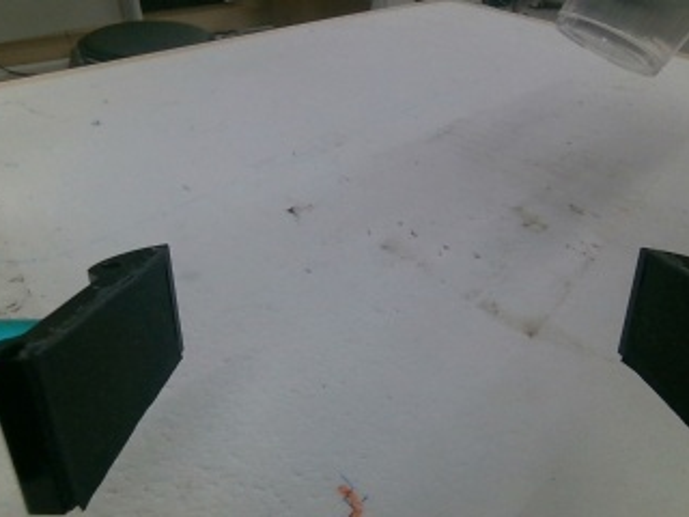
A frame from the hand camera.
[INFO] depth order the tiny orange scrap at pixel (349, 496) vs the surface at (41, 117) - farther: The surface at (41, 117)
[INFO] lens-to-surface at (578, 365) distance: 6 inches
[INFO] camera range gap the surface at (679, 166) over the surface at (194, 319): 4 inches
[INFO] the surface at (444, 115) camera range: 13 inches
